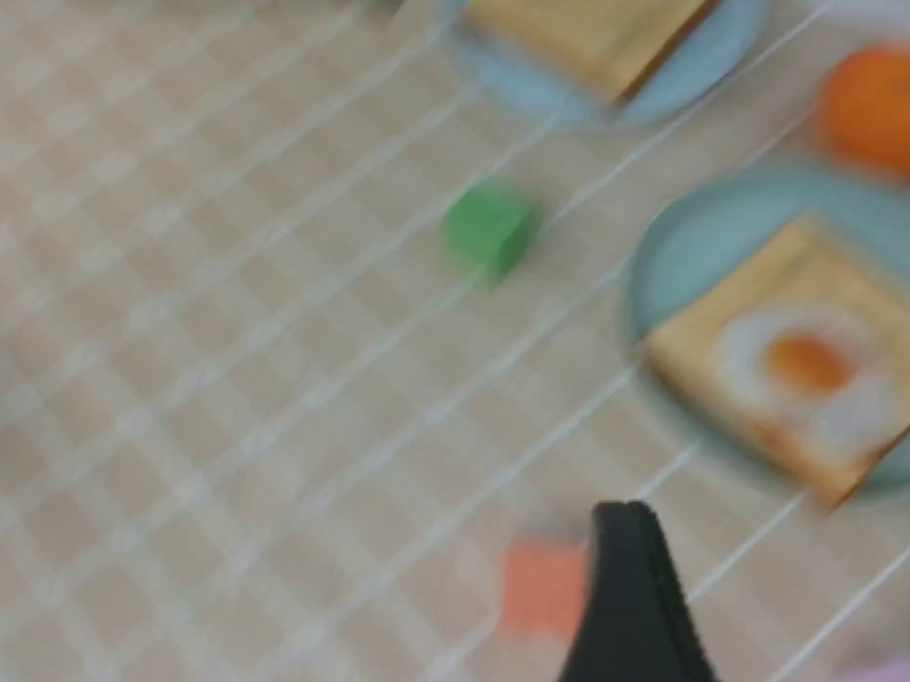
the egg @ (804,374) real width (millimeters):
76
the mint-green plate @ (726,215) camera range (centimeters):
47.9
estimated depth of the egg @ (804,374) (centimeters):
40.9
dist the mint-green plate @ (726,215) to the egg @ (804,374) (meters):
0.110
